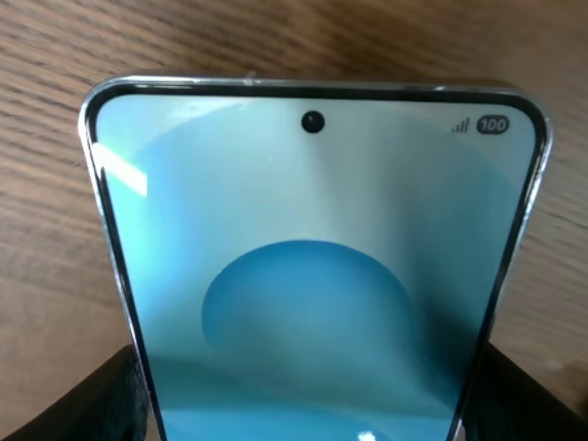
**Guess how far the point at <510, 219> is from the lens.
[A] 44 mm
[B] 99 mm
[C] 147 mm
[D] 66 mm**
[D]

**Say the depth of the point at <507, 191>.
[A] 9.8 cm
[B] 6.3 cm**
[B]

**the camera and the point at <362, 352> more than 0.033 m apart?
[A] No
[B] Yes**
[B]

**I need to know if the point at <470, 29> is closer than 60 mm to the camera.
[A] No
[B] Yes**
[A]

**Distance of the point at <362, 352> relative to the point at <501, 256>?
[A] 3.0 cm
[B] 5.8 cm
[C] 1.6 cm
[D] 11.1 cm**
[A]

